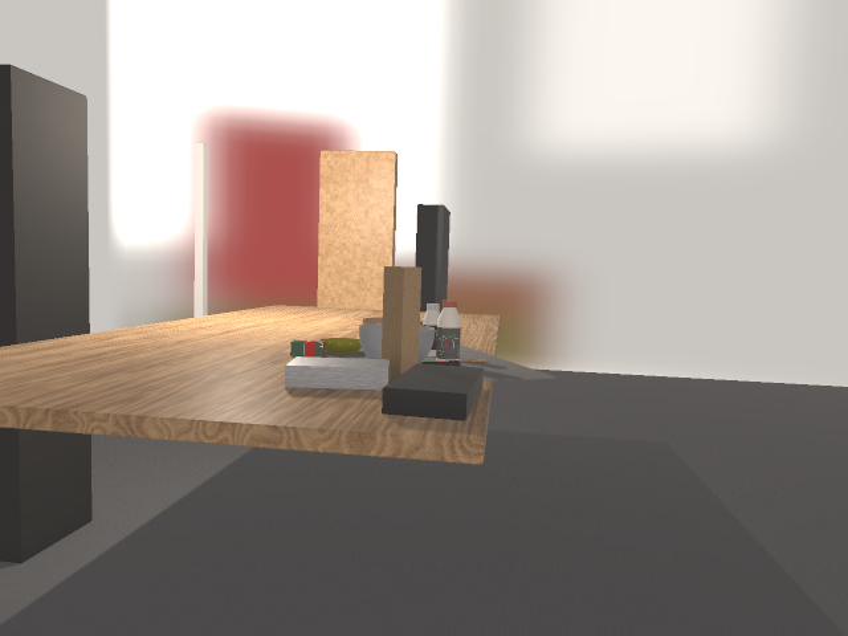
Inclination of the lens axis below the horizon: 5 deg
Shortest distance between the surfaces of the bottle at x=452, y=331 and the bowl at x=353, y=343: 19.3 cm
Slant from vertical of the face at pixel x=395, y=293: 0 deg
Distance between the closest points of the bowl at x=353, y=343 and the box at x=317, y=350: 1.7 cm
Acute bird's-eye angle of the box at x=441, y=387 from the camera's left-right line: 79 deg
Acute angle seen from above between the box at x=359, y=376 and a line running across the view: 1 deg
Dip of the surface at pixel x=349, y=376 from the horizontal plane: 90 deg
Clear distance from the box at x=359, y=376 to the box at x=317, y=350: 23.2 cm
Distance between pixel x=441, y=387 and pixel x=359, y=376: 18.6 cm
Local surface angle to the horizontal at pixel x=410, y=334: 90 deg
